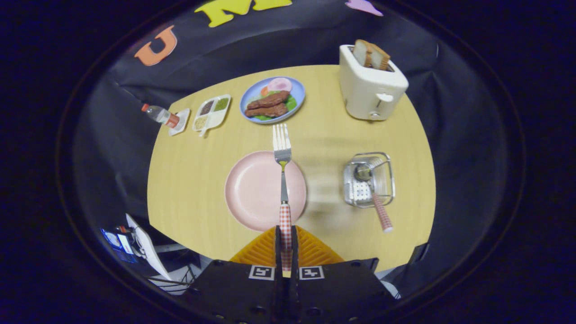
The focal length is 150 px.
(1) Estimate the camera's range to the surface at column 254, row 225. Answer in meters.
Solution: 0.300
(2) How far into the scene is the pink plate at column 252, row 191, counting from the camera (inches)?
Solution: 13.3
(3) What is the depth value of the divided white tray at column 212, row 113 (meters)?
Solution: 0.426
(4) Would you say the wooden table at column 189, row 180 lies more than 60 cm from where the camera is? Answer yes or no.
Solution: No
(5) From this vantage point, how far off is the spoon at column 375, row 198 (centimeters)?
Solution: 20.6
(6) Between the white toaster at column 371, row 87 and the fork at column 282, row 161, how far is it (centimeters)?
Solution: 23.7
